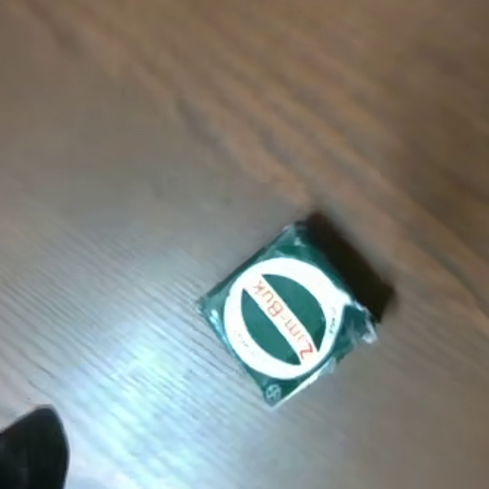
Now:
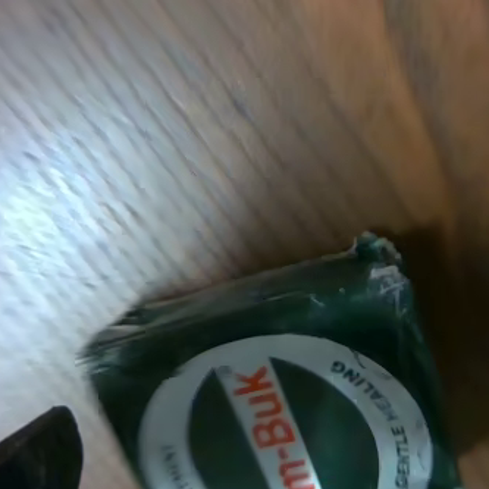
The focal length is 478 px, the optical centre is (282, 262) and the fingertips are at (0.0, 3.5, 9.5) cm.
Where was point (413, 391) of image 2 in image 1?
[317, 266]
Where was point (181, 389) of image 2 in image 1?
[234, 302]
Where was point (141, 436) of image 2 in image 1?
[226, 330]
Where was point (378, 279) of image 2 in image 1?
[286, 230]
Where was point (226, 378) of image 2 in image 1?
[249, 289]
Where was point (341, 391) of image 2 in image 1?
[292, 278]
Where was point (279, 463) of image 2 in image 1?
[283, 322]
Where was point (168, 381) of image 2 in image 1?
[227, 299]
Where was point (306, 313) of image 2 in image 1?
[267, 251]
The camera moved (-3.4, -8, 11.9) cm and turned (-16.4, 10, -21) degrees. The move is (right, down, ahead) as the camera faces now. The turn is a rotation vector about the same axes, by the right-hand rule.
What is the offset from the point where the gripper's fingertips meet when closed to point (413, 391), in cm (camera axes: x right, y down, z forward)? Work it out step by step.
Same point in image 1: (317, 266)
Lens distortion: small
Corrected for the turn = (317, 266) rotated by (16.4, -10, 21) degrees = (256, 126)
Shift in y = 126 − 391 = -265 px
Pixels from centre = 126 − 262 = -136 px
Depth = (focal length × move down − pixels from centre × move ahead) ÷ shift = (478 × (-8) − (-136) × 11.9) ÷ (-265) = (-3824 − (-1618.4)) ÷ (-265) = -2205.6 ÷ (-265) = 8.3 cm
Right of the camera = (x − centre x) × depth ÷ focal length = (413 − 282) × 8.3 ÷ 478 = 2.3 cm
Down from the camera = (y − centre y) × depth ÷ focal length = (391 − 262) × 8.3 ÷ 478 = 2.2 cm
Offset = (right, down, depth) − fingertips = (2.3, 2.2, 8.3) − (0.0, 3.5, 9.5) = (2.3, -1.3, -1.2) cm
Would the fingertips close on that exact spot? maybe
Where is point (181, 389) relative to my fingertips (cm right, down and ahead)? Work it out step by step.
Same point in image 1: (234, 302)
Lens distortion: small
Corrected for the turn = (234, 302) rotated by (16.4, -10, 21) degrees = (160, 128)
Shift in y = 128 − 389 = -261 px
Pixels from centre = 128 − 262 = -134 px
Depth = (focal length × move down − pixels from centre × move ahead) ÷ shift = (478 × (-8) − (-134) × 11.9) ÷ (-261) = (-3824 − (-1594.6)) ÷ (-261) = -2229.4 ÷ (-261) = 8.5 cm
Right of the camera = (x − centre x) × depth ÷ focal length = (181 − 282) × 8.5 ÷ 478 = -1.8 cm
Down from the camera = (y − centre y) × depth ÷ focal length = (389 − 262) × 8.5 ÷ 478 = 2.3 cm
Offset = (right, down, depth) − fingertips = (-1.8, 2.3, 8.5) − (0.0, 3.5, 9.5) = (-1.8, -1.2, -1.0) cm
Would the fingertips close on that exact spot? maybe
